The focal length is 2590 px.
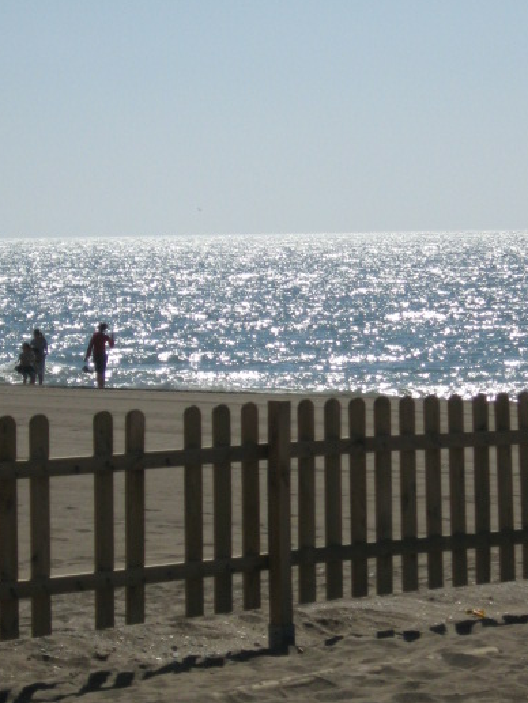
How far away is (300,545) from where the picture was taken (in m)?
14.8

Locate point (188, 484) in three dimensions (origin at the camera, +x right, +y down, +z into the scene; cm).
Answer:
(-41, 73, 1412)

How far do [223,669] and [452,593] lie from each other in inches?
138

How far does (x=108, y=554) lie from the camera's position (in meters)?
13.7

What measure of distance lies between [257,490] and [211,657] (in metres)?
1.07

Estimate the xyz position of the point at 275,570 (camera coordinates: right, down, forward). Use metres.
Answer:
(0.06, 1.23, 14.52)

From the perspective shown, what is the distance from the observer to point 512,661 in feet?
43.3

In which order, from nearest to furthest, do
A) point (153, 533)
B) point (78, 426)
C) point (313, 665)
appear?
point (313, 665)
point (153, 533)
point (78, 426)

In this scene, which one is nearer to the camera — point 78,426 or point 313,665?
point 313,665

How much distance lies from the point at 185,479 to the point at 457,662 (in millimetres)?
1976

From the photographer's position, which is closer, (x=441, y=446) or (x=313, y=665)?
(x=313, y=665)

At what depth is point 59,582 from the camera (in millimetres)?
13383

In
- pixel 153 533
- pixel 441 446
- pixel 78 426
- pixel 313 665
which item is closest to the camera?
pixel 313 665

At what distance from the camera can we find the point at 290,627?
568 inches

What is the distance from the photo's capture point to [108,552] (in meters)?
13.7

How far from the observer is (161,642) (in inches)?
566

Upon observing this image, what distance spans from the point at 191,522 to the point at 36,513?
1276 mm

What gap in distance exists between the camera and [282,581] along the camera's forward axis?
14432mm

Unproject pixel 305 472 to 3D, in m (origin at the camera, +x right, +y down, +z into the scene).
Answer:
(0.24, 0.70, 14.89)

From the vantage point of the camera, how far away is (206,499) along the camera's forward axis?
23685 mm

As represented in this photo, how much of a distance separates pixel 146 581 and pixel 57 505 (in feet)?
30.4

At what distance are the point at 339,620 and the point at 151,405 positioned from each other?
102 ft

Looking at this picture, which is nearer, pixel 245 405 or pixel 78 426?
pixel 245 405
